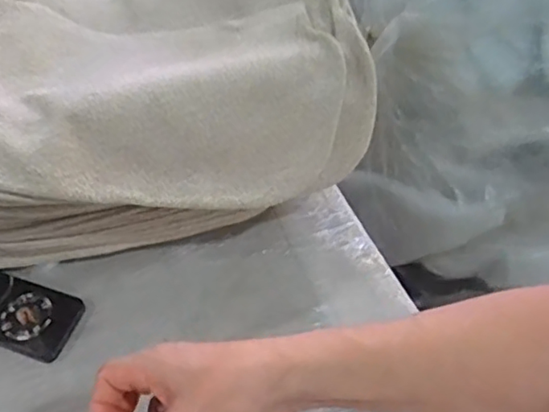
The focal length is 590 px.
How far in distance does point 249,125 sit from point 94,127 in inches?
6.27

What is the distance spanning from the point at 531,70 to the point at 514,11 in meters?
0.12

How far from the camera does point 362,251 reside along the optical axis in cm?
75.0

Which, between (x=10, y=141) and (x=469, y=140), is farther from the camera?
(x=469, y=140)

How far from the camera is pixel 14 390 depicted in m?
0.63

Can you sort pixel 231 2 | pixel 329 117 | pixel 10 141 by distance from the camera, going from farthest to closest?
pixel 231 2 → pixel 329 117 → pixel 10 141

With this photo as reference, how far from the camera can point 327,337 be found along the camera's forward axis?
1.246 feet

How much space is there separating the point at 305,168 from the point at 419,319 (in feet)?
0.97

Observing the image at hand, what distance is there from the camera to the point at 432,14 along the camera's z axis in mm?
1253

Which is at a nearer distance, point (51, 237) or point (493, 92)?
point (51, 237)

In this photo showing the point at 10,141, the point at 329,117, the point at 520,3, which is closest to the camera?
the point at 10,141

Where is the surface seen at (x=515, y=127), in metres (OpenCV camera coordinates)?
(0.493, -0.160, 1.223)

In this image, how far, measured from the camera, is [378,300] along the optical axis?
2.290 feet

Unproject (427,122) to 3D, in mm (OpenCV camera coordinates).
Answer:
(328, -179, 1277)

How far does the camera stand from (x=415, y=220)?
1.33m

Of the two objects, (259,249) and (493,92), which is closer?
(259,249)

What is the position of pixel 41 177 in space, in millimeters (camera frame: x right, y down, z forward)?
(-222, -27, 554)

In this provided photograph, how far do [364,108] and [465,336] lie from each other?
364 mm

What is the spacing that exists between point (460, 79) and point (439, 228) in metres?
0.32

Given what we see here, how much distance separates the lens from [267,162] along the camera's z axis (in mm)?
636

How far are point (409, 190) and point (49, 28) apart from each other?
0.86 m

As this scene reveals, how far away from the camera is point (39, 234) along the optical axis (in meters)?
0.67

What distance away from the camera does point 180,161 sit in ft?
2.02
